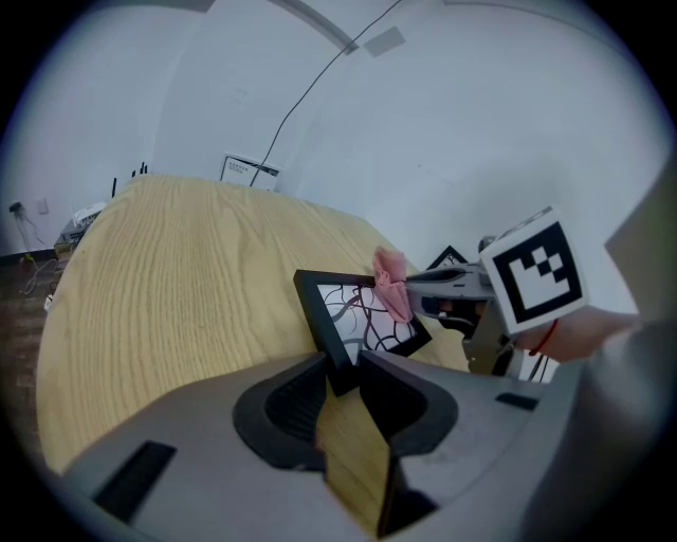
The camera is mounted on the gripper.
Query: What's the distance from my viewpoint to the cloth located at (394, 286)?
Result: 18 centimeters.
Query: How far from the camera would you say the point at (452, 363) is?
Result: 19 centimeters.
Query: Which is closer to where the photo was taken from, the point at (245, 230) or the point at (236, 203)?
Result: The point at (245, 230).
Query: Which of the point at (266, 335) or the point at (316, 275) is the shorter distance from the camera?
Result: The point at (266, 335).
Query: From where this photo was taken, how far away is the point at (438, 137)?
Result: 35 centimeters.
Query: From where this photo was taken, how far away is the point at (463, 196)?
Result: 33 centimeters.
Query: Calculate the distance from the point at (245, 230) to the cloth located at (394, 286).
Result: 19 centimeters.
Query: Work out how far the point at (463, 196) is from the point at (438, 137).
Result: 21 centimeters.
